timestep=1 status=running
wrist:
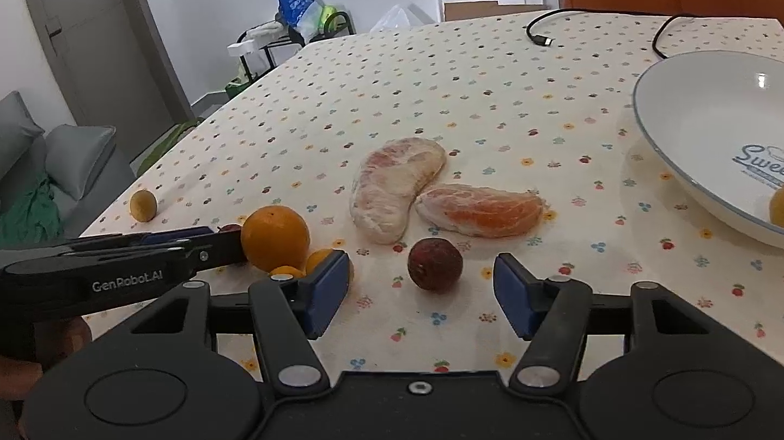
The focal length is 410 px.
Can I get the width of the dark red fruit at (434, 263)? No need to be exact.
~1 inch
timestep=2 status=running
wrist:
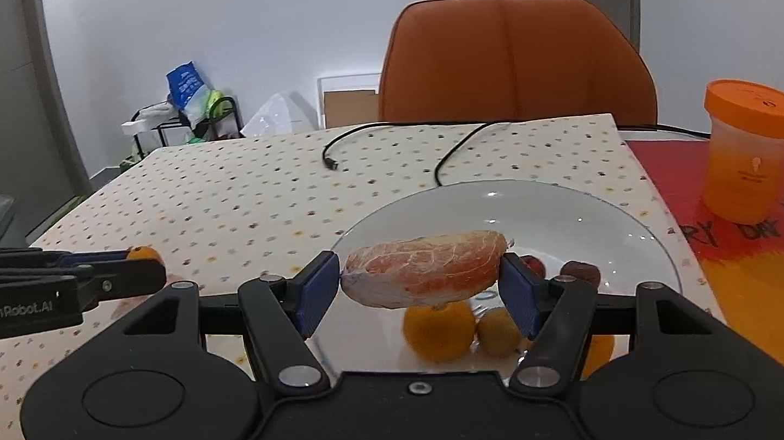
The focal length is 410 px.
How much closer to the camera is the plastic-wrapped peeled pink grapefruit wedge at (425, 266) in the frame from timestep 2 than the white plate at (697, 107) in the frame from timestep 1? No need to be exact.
5 inches
